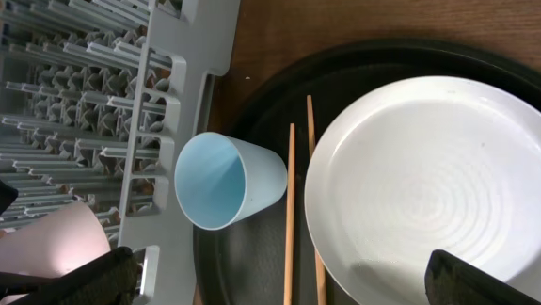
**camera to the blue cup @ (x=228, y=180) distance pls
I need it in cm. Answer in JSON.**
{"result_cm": 29.3}

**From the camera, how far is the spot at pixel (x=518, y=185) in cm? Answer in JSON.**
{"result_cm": 20.3}

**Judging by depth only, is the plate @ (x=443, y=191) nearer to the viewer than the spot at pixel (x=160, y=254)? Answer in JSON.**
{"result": true}

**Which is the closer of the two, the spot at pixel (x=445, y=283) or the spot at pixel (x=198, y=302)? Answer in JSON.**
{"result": "spot at pixel (x=445, y=283)"}

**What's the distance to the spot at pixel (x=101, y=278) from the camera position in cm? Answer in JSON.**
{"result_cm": 7.8}

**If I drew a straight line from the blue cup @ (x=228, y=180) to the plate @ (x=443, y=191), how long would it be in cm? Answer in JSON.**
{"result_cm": 18.4}

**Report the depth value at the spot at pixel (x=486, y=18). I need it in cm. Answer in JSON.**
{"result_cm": 22.3}

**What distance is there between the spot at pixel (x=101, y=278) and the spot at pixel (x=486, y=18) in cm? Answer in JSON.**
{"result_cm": 28.5}

